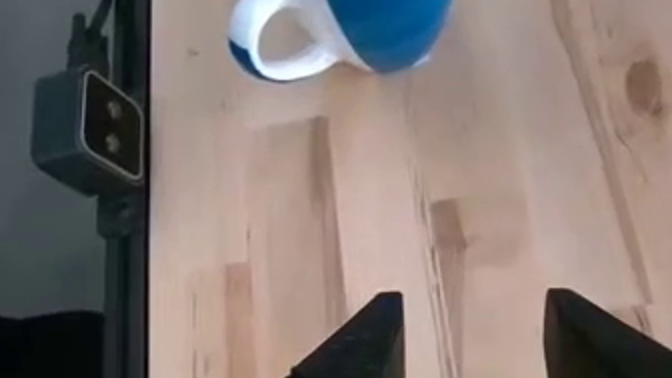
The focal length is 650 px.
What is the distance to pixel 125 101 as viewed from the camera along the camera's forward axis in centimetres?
33.6

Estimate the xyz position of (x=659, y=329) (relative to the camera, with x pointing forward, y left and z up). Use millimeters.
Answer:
(255, -135, -59)

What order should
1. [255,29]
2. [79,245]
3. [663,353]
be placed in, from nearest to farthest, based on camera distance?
[663,353] → [255,29] → [79,245]

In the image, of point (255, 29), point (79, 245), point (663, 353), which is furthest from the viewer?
point (79, 245)

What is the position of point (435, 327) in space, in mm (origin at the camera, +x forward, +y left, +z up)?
(280, -44, -60)

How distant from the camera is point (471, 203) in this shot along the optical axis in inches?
11.68

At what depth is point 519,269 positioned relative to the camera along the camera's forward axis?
280mm

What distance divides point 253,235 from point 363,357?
24.5 cm

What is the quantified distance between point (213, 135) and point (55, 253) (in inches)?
42.01

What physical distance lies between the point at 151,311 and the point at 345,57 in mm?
151

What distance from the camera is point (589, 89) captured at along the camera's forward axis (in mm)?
302

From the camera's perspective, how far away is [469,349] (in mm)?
273

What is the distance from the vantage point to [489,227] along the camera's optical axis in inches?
11.43

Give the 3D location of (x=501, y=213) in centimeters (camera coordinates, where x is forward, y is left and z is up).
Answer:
(29.1, -7.6, -1.1)

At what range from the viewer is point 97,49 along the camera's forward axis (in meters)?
0.345

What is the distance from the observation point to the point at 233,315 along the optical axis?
30.7 centimetres

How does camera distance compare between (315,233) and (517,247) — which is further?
(315,233)

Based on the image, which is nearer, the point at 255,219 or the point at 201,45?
the point at 255,219

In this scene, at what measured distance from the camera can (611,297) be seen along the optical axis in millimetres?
265

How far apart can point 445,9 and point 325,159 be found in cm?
9.2

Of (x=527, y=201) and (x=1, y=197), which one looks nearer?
(x=527, y=201)

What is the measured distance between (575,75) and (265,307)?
18.5 cm

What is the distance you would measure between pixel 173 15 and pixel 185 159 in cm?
9.3
